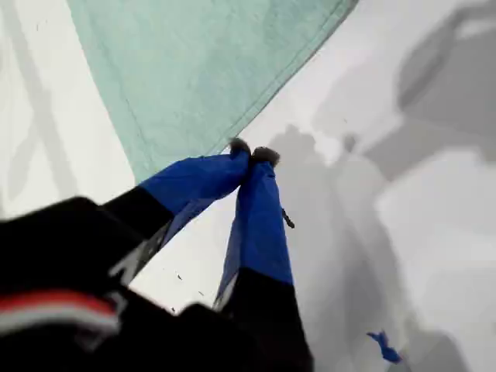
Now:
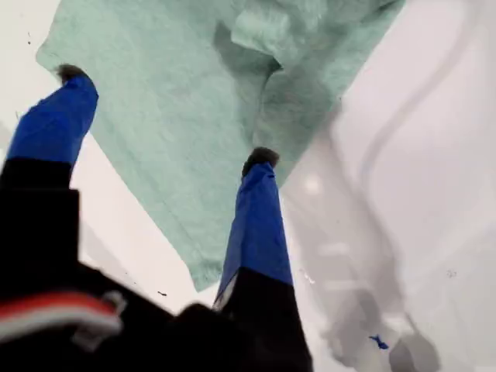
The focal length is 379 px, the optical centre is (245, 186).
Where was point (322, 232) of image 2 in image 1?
[301, 168]
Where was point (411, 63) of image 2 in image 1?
out of view
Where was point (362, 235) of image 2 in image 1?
[366, 173]
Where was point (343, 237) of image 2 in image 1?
[334, 177]
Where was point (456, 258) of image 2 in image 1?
out of view
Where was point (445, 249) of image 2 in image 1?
out of view
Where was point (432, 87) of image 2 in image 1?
out of view
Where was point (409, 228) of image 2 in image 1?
[457, 159]
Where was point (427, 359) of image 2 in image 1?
out of view
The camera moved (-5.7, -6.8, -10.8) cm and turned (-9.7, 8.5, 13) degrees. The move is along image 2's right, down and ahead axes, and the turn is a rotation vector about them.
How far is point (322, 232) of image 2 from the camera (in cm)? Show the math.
In image 1: (301, 168)
Lens distortion: small
Without the rotation = (301, 168) rotated by (9.7, -8.5, -13) degrees = (232, 97)
Disparity in y = 97 - 232 = -135 px
Pixels from centre = 97 - 186 = -89 px
Depth = (focal length * move down - pixels from centre * move ahead) / disparity = (379 * (-6.8) - (-89) * (-10.8)) / (-135) = (-2577.2 - 961.2) / (-135) = -3538.4 / (-135) = 26.2 cm
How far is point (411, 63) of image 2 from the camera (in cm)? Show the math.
In image 1: out of view, so can't triangulate
Estimated depth ≈ 20.1 cm
